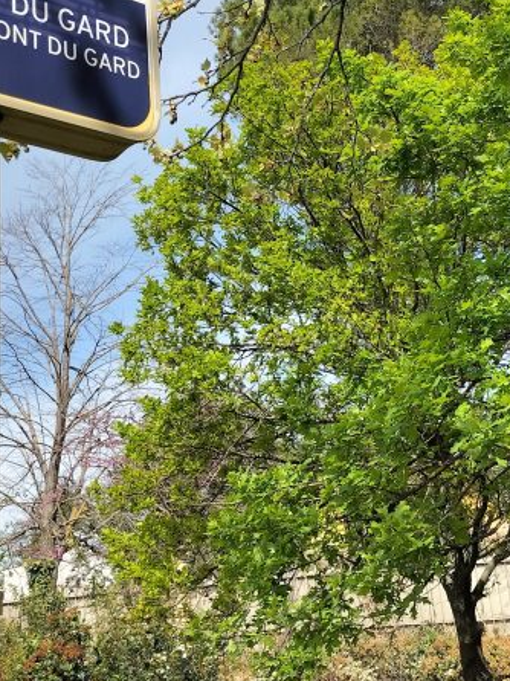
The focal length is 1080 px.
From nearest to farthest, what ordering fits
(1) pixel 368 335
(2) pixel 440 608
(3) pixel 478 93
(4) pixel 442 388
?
(4) pixel 442 388 < (3) pixel 478 93 < (1) pixel 368 335 < (2) pixel 440 608

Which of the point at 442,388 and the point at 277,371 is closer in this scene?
the point at 442,388

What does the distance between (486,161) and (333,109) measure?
10.2 feet

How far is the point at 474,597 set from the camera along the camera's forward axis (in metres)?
9.09

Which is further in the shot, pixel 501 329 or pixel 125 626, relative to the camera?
pixel 125 626

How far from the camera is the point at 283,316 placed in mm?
9510

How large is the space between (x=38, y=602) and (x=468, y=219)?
4772 mm

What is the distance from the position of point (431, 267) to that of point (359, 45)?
12.1 m

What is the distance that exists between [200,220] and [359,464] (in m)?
4.19

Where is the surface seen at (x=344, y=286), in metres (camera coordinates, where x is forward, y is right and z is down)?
(9.01, 0.73, -0.46)

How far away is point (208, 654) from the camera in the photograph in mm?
8216

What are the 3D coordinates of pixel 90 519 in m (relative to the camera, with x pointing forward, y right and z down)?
(19.11, -2.84, 3.04)

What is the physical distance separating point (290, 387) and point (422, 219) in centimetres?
159

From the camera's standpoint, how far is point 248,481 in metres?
7.03

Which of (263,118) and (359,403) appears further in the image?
(263,118)

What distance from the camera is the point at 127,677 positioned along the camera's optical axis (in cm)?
762

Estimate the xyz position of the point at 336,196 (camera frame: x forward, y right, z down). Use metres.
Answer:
(9.78, 0.74, -1.31)

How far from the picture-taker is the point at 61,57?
192 cm

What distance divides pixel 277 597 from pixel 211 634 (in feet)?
4.27

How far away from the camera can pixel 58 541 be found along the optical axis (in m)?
19.6

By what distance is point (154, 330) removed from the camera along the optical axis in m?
9.94

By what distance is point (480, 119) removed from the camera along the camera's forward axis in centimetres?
761

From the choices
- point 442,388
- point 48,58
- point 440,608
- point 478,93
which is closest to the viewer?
point 48,58
